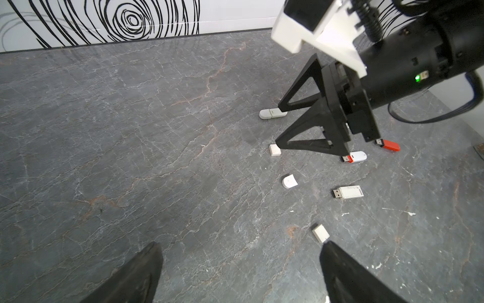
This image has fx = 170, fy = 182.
Fingertips: closer than 46 cm to the uncapped white rectangular drive?
=> yes
Straight-line distance, gripper fingertips to the red connector? Give it in cm.
=> 41.2 cm
